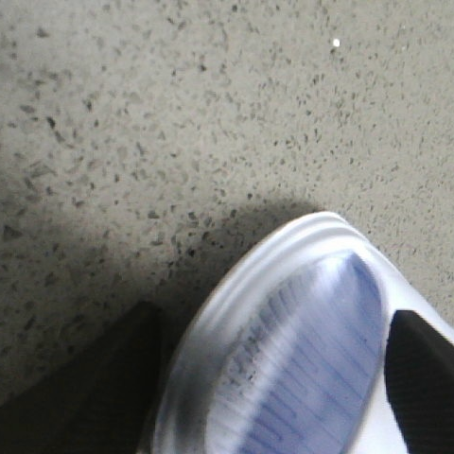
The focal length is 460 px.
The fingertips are 0.029 m off the counter.
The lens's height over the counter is 0.109 m.
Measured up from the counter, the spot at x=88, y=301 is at 0.000 m.
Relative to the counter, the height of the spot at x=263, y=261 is 0.024 m.
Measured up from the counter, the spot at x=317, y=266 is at 0.019 m.
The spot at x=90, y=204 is 0.000 m above the counter.
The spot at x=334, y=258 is 0.019 m above the counter.
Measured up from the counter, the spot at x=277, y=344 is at 0.017 m.
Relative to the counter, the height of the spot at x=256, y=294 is 0.026 m.
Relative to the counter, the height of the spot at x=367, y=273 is 0.025 m.
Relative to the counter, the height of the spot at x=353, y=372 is 0.030 m.
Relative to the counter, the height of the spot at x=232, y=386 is 0.020 m.
